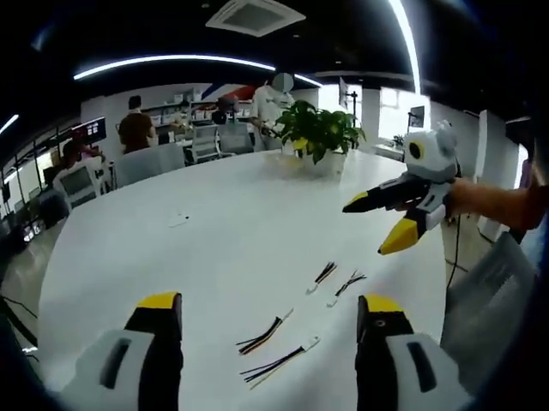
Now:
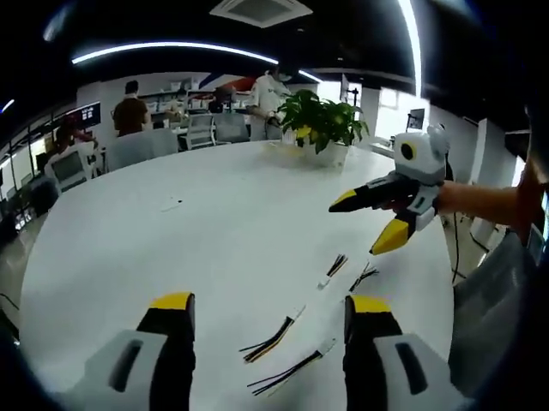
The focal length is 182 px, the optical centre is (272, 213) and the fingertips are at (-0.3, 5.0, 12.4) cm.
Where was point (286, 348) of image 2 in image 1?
[275, 344]
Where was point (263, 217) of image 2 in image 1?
[263, 229]
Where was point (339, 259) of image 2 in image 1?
[328, 267]
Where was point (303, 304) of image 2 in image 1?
[291, 307]
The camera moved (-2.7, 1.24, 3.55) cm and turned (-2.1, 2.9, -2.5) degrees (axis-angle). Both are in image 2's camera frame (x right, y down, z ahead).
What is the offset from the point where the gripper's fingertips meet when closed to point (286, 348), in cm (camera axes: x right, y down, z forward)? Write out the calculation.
Match in image 1: (275, 344)
Lens distortion: too large to triangulate
Depth ≈ 14.7 cm
Right of the camera ≈ 1.5 cm
Down from the camera ≈ 13.8 cm
Offset = (right, down, depth) − fingertips = (1.5, 13.8, 14.7) − (-0.3, 5.0, 12.4) = (1.8, 8.8, 2.3) cm
Between the fingers? no
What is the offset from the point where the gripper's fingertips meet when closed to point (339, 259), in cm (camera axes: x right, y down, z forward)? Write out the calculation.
Match in image 1: (328, 267)
Lens distortion: small
Corrected for the turn = (328, 267) rotated by (2.1, -2.9, 2.5) degrees = (315, 261)
Disparity in x = 315 − 339 = -24 px
Pixels from centre = 315 − 272 = 43 px
Depth = (focal length × move right − pixels from centre × move ahead) ÷ disparity = (182 × (-2.7) − 43 × 3.55) ÷ (-24) = (-491.4 − 152.65) ÷ (-24) = -644.05 ÷ (-24) = 26.8 cm
Right of the camera ≈ 10.7 cm
Down from the camera ≈ 7.3 cm
Offset = (right, down, depth) − fingertips = (10.7, 7.3, 26.8) − (-0.3, 5.0, 12.4) = (11.0, 2.3, 14.4) cm
Between the fingers? no
